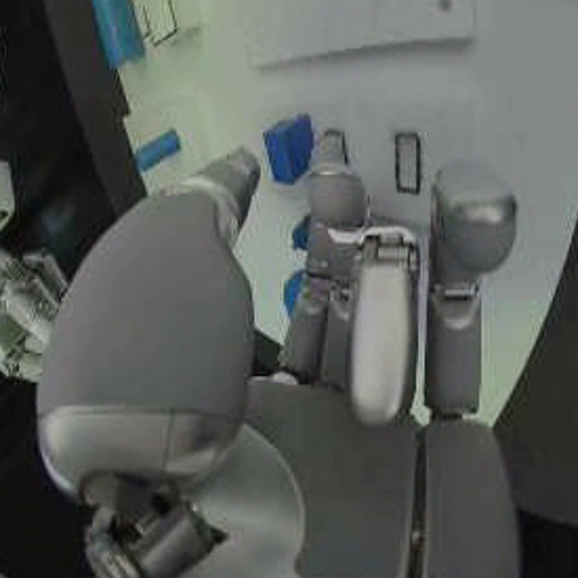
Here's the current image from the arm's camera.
1. the spot at (272,186) or the small blue block at (293,148) nearer to camera
Use a full sentence.
Depth-wise, of the spot at (272,186) and the small blue block at (293,148), the nearer is the small blue block at (293,148).
2. What's the as-the-crow-flies distance from the small blue block at (293,148) to the spot at (232,91)? Use a full sentence.
distance from the small blue block at (293,148) to the spot at (232,91) is roughly 2.7 in
3. camera to the spot at (358,59) distance pls
Use a full sentence.
The camera is separated from the spot at (358,59) by 4.2 in.
4. The spot at (198,30) is how far from the camera? Use a full sentence.
The camera is separated from the spot at (198,30) by 5.8 in.
5. What's the camera depth reading for the spot at (232,91)? Use a full sentence.
The camera is separated from the spot at (232,91) by 6.3 in.
6. Check which of the spot at (505,78) and the spot at (503,370) is farther from the camera. Use a full sentence.
Of the spot at (505,78) and the spot at (503,370), the more remote from the camera is the spot at (503,370).
